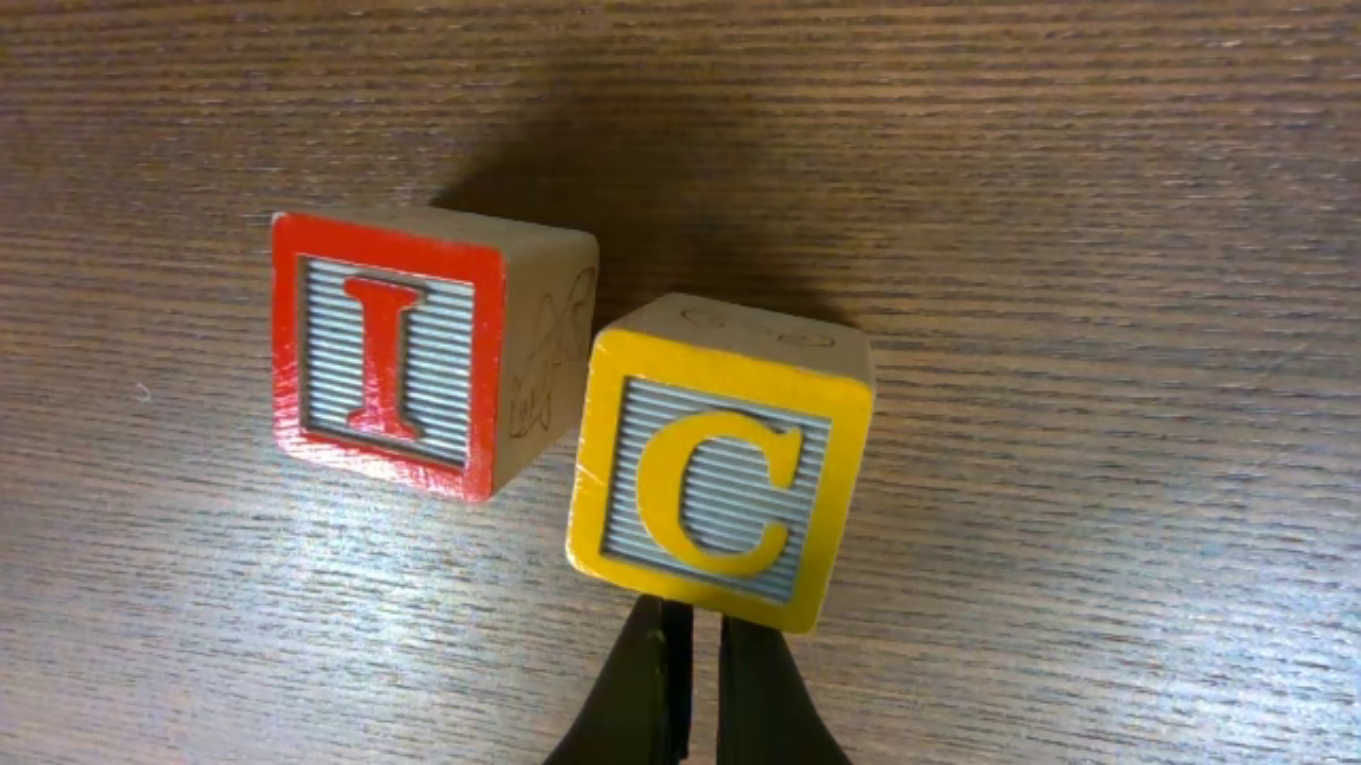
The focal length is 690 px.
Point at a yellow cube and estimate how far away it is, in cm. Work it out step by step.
Pixel: (730, 389)
Endpoints: (584, 420), (852, 487)
Span in pixels = sqrt((852 - 584)**2 + (487 - 420)**2) = 276 px
Real span ~ 3.0 cm
Depth = focal length * real span / span in pixels = 690 * 3.0 / 276 = 7.5 cm
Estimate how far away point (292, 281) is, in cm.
7.9
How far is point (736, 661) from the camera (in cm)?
7.3
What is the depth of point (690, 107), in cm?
9.4
